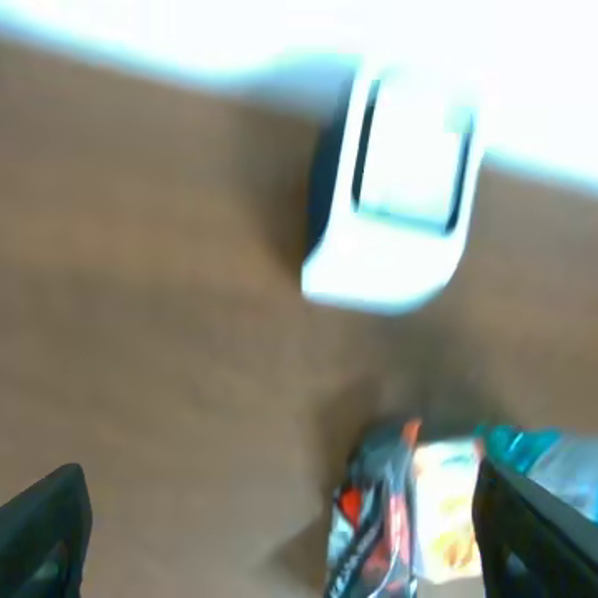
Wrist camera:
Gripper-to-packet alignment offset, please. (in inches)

Just 1.9 inches to the right and 6.7 inches down.

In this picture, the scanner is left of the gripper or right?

Should be right.

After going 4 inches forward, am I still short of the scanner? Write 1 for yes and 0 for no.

1

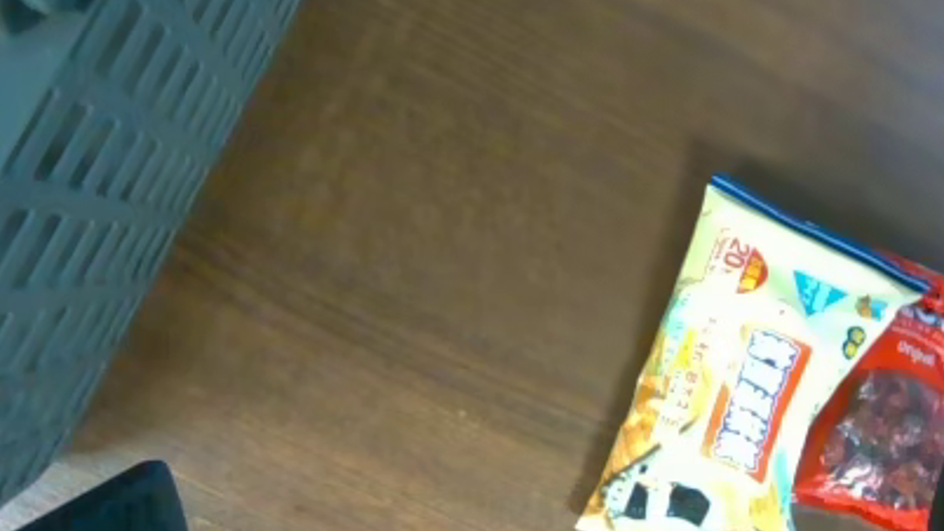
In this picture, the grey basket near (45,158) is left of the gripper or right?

Should be left.

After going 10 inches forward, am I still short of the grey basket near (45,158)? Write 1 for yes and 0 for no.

0

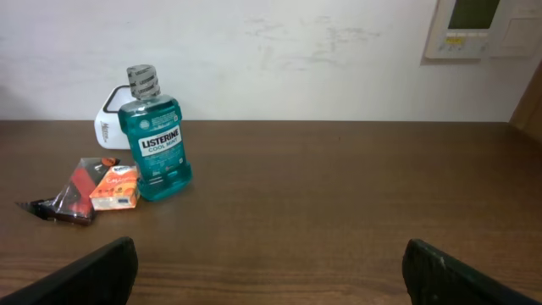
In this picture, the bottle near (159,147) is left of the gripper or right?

Should be left.

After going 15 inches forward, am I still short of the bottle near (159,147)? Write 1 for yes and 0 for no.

0

